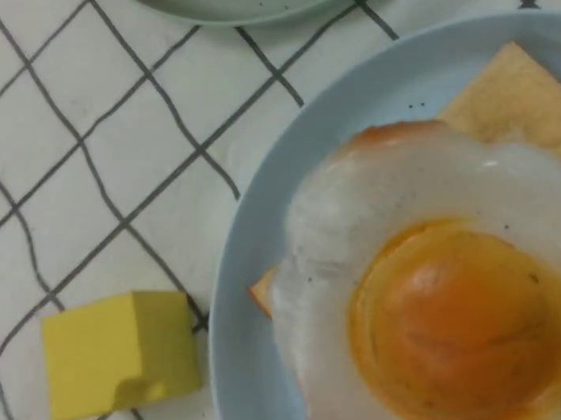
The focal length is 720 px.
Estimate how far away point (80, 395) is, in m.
0.240
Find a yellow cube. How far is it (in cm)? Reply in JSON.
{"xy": [119, 342], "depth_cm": 24.0}
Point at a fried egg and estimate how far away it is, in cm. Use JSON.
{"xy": [446, 269], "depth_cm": 12.4}
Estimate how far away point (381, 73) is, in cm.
25.5
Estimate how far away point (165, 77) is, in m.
0.299
